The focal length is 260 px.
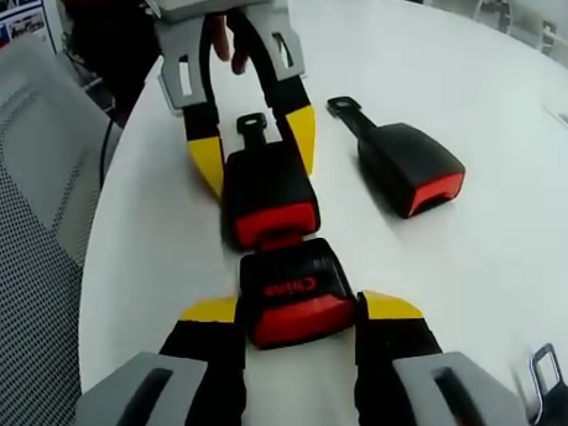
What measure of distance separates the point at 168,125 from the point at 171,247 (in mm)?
161

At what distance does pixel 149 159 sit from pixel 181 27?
13.0 cm

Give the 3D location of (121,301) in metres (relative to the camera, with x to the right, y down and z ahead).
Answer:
(-0.097, 0.056, 0.130)

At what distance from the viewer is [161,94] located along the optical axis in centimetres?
31.7

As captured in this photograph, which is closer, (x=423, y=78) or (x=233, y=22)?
(x=233, y=22)

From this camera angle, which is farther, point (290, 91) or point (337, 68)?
point (337, 68)

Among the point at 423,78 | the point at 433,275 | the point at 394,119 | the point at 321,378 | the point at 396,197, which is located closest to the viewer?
the point at 321,378

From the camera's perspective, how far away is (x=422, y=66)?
0.309 metres

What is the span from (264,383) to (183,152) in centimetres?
19.1

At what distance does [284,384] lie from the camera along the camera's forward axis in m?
0.101

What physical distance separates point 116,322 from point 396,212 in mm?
182

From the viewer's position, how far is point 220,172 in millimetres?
162

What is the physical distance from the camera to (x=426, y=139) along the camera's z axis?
0.156 metres

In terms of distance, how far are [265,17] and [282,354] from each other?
19.0 centimetres

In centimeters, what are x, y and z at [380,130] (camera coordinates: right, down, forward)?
(6.8, -5.7, 16.8)

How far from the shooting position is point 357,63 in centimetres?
31.9

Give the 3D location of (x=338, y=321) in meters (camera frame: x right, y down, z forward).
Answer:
(0.024, 0.049, 0.110)

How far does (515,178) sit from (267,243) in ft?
0.691

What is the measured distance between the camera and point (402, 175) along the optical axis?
0.139 meters

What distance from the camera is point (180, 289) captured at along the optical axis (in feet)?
0.443

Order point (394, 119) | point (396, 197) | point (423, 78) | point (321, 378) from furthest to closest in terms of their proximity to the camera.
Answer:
point (423, 78)
point (394, 119)
point (396, 197)
point (321, 378)

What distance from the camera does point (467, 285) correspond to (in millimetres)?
116

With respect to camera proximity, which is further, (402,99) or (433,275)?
(402,99)
